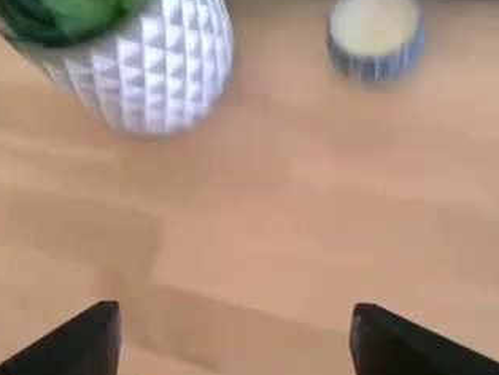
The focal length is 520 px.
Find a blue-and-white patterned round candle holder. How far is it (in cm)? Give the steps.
Pixel: (374, 27)
Edges: (328, 28), (423, 28)
Size in pixels = 423 - 328 = 95 px
Real size ≈ 5.9 cm
Depth = focal length · real size / size in pixels = 520 · 5.9 / 95 = 32.3 cm
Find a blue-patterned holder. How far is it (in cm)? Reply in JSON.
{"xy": [366, 67], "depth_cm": 33.7}
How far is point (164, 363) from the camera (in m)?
0.366
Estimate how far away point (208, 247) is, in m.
0.373
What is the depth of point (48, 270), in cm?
41.4
